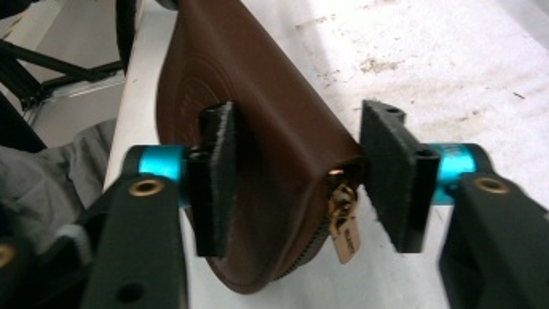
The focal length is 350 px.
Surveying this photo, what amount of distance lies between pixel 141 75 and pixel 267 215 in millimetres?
213

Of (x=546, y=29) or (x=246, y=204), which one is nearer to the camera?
(x=246, y=204)

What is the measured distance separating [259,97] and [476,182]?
59 millimetres

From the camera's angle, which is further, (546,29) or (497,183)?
(546,29)

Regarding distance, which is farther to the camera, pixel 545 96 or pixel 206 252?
pixel 545 96

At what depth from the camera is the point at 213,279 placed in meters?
0.153

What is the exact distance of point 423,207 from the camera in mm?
80

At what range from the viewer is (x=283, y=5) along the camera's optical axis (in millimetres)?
284

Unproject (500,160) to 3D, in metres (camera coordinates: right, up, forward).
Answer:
(0.101, -0.002, 0.155)

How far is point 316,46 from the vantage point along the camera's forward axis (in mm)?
239

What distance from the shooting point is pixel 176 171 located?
83 millimetres

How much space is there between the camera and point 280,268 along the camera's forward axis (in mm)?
108

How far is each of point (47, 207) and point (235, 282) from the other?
24.8 cm

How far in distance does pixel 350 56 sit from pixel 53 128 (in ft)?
5.139

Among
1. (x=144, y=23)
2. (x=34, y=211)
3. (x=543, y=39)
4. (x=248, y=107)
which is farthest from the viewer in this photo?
(x=144, y=23)

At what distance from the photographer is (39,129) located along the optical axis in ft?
4.794

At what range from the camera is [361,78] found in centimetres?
20.9

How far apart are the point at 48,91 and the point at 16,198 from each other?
1576 mm

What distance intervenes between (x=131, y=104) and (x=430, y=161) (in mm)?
226

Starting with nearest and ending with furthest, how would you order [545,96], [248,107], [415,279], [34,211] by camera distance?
[248,107] < [415,279] < [545,96] < [34,211]

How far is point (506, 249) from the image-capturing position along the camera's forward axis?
5.6cm

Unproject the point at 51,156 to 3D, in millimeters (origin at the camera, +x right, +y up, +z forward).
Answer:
(-228, -2, 351)

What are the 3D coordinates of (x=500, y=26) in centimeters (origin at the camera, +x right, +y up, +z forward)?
(13.6, 7.8, 20.8)
